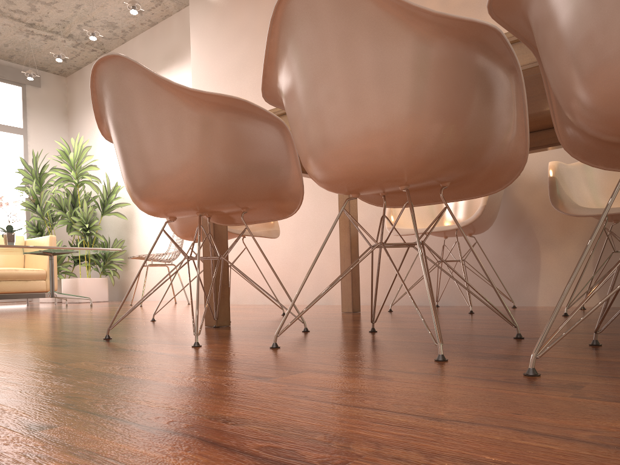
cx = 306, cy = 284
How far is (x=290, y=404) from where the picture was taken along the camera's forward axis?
0.76 meters

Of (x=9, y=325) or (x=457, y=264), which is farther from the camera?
(x=457, y=264)

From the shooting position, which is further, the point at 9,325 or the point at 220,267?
the point at 9,325

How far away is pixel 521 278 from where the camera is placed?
121 inches

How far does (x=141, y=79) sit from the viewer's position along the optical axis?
1.55 metres

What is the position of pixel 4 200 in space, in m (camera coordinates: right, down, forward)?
(-2.79, -0.77, 4.94)

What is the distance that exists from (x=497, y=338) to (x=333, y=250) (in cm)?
252

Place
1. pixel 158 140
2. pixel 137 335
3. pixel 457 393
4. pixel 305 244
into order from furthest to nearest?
pixel 305 244 > pixel 137 335 > pixel 158 140 > pixel 457 393

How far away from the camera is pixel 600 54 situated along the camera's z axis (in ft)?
2.82

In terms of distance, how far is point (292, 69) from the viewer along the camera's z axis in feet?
4.36

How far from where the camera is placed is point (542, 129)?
7.36 feet

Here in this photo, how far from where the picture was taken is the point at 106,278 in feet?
22.5

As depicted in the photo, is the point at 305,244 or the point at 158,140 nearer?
the point at 158,140

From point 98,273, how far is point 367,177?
7.06 metres

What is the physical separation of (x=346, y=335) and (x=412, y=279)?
1932 millimetres

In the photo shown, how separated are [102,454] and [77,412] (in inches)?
8.7

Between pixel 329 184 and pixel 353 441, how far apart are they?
919mm

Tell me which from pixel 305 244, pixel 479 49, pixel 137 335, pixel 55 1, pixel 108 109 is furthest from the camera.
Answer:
pixel 55 1

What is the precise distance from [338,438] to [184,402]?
30cm

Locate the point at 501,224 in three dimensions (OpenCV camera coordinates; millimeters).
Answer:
(1147, -350, 3144)

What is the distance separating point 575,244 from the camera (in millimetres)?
2883

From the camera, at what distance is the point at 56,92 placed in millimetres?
8006

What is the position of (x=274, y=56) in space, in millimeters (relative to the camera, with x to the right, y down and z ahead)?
(-80, -584, 1370)
